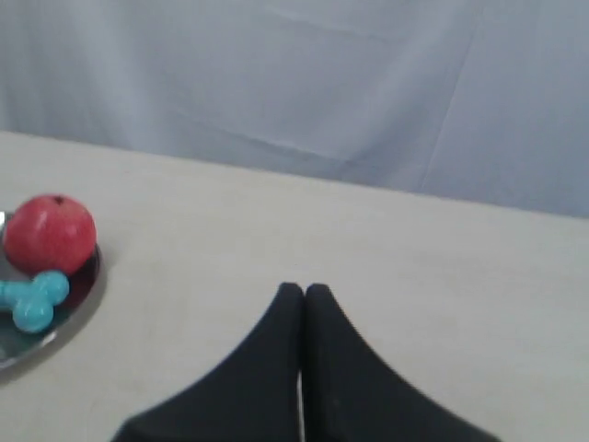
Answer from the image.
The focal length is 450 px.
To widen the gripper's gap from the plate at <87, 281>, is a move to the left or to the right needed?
right
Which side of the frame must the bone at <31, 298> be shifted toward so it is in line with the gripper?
right
